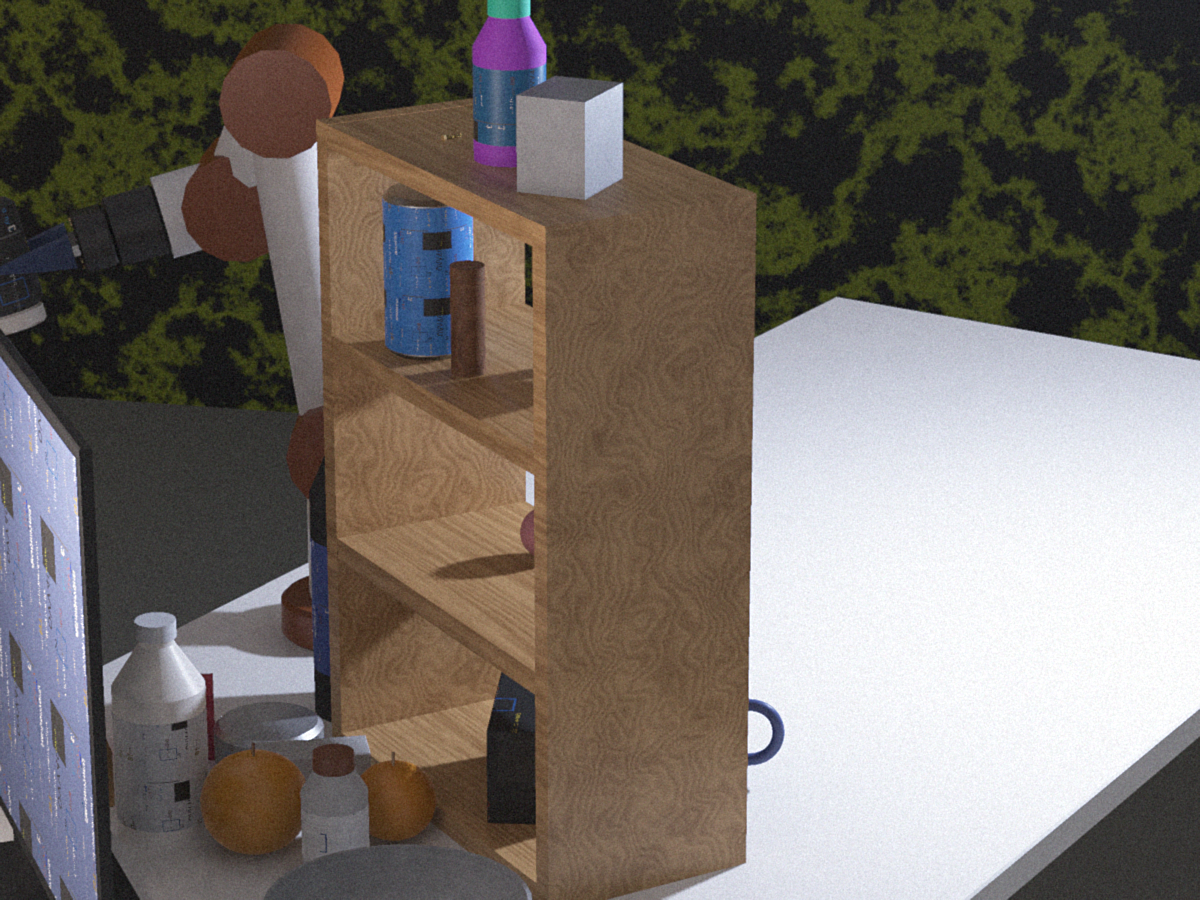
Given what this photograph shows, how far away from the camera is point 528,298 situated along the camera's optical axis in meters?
6.119

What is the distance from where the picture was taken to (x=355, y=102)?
19.915 feet

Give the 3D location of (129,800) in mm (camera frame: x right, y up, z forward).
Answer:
(-346, -258, 2643)

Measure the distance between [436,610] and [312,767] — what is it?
0.172m

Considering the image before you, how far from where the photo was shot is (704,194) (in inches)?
96.94

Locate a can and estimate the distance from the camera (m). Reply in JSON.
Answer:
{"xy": [420, 271], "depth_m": 2.619}

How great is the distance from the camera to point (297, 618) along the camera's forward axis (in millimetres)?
3011

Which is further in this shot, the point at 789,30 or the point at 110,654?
the point at 789,30

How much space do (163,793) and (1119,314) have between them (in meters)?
3.514

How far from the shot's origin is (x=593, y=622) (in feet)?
8.193

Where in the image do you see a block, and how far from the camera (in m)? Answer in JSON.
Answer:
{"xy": [569, 137], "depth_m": 2.441}

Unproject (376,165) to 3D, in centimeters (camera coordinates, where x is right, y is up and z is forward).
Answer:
(-16.1, 20.5, 258.9)

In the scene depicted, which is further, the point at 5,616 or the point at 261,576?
the point at 261,576

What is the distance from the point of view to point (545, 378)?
241.9 centimetres

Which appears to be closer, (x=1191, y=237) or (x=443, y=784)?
(x=443, y=784)

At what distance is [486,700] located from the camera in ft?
9.422

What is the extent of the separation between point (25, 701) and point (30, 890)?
18.8cm

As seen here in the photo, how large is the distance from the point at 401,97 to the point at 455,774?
3426 mm

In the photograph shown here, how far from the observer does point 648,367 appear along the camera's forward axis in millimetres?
2459
